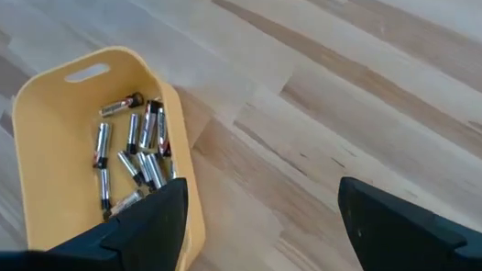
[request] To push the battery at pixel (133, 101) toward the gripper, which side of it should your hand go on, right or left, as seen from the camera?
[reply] left
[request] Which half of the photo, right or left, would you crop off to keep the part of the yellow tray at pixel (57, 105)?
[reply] right
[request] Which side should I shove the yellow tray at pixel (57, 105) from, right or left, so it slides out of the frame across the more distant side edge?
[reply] left
